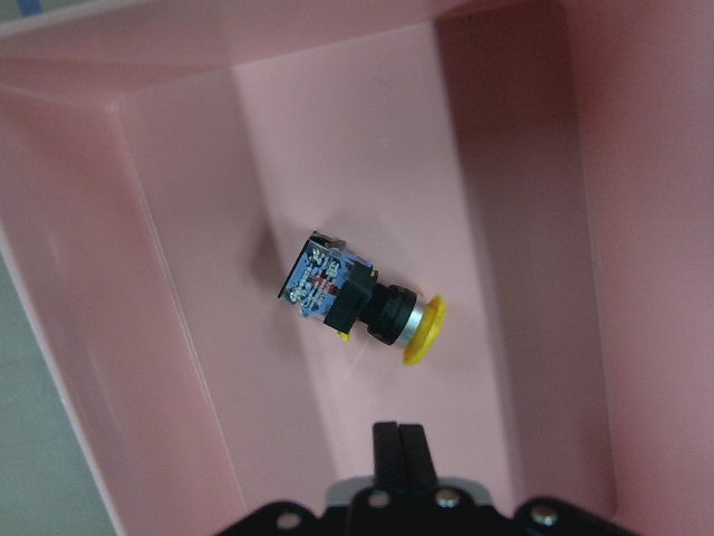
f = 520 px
The pink tray at (169, 223) vs. the button at (363, 303) — which is nearer the gripper?
(A) the button
(B) the pink tray
(A)

